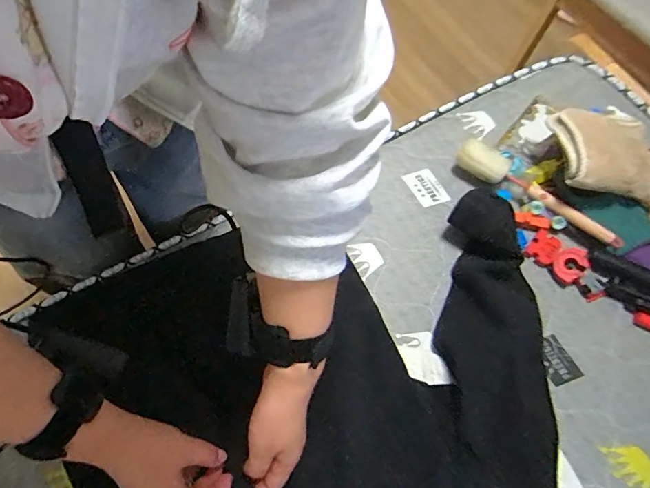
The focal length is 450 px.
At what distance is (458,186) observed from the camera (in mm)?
739

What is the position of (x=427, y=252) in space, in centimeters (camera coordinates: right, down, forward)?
(15.8, 1.3, 69.6)

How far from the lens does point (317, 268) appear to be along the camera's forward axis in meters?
0.310

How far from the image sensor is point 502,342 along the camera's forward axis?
612 millimetres

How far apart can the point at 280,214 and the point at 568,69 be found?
0.815 metres

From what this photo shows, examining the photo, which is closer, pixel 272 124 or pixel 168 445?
pixel 272 124

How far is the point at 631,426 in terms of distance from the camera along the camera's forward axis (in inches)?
23.81

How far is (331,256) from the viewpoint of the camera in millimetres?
312

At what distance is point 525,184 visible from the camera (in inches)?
27.87

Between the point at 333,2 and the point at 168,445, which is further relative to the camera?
the point at 168,445

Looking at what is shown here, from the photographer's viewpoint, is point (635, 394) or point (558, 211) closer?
point (635, 394)

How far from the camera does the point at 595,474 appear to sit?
0.578m

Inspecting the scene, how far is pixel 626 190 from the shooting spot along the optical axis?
62.8 cm

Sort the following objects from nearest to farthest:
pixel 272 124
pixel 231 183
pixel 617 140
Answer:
pixel 272 124 → pixel 231 183 → pixel 617 140

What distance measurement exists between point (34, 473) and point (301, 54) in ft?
2.019

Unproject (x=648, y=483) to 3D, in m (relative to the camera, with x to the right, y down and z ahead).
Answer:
(0.407, 0.301, 0.573)

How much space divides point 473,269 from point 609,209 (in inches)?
8.65

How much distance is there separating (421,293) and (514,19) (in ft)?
4.412

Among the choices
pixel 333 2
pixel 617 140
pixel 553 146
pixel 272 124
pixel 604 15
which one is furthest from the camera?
pixel 604 15

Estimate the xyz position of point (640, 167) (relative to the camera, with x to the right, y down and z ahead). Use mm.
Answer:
(445, -107, 643)

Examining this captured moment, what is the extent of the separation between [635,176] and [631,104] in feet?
0.855

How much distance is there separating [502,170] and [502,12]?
121.5 centimetres

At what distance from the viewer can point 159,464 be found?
1.179ft
